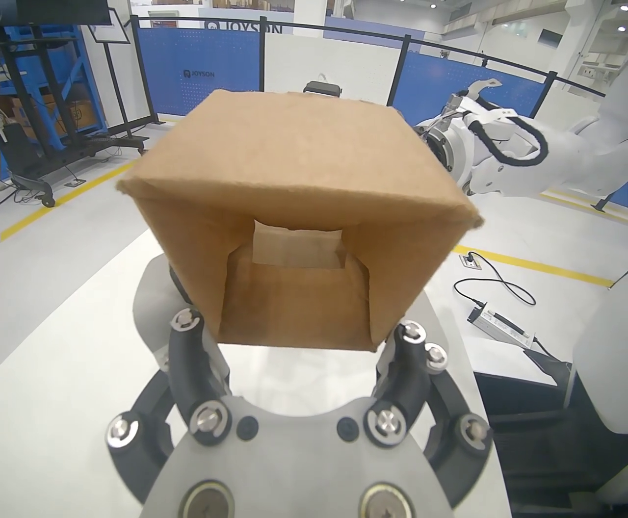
what's the real distance the carton at pixel (x=299, y=196) to the power adapter at pixel (x=500, y=326)
(Unit: cm) Answer: Close to 143 centimetres.
From this vantage point, how far off is the carton at pixel (x=299, y=196)? (Unit: cm) Answer: Around 5 centimetres.
For the power adapter at pixel (x=500, y=326) and the surface at (x=400, y=52), whose distance to the camera is larger? Answer: The surface at (x=400, y=52) lies farther out.
How far from the camera would you say the surface at (x=135, y=115) is? (Unit: cm) Answer: It's about 278 centimetres away.
Please report the distance between the lens and the surface at (x=125, y=63). (Unit: cm) Answer: 244 centimetres, roughly.
